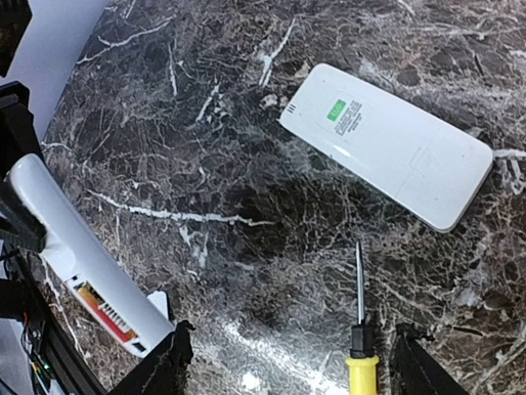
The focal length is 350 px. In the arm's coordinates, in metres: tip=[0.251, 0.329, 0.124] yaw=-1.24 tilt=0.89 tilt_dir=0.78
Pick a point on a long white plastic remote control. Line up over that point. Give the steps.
Long white plastic remote control: at (422, 161)
Going straight down, the gripper lands at: (383, 318)
Offset right in the picture ≈ 0.032 m
Offset up in the picture ≈ 0.086 m
Picture right, in the arm's axes = (cos(yaw), sin(yaw)) = (cos(-1.24), sin(-1.24)) = (0.325, -0.946)
Picture up, in the arm's axes = (-sin(yaw), cos(yaw)) = (0.946, 0.325)
Move = offset right · picture right + offset up · picture up = 0.032 · (0.325, -0.946) + 0.086 · (0.946, 0.325) = (0.092, -0.002) m
Goal = tip + move = (0.251, 0.329) + (0.092, -0.002) = (0.343, 0.327) m
Distance to move = √(0.092² + (-0.002)²) = 0.092 m
Lined up to begin with (within 0.02 m)? 0.092 ≥ 0.02, so no
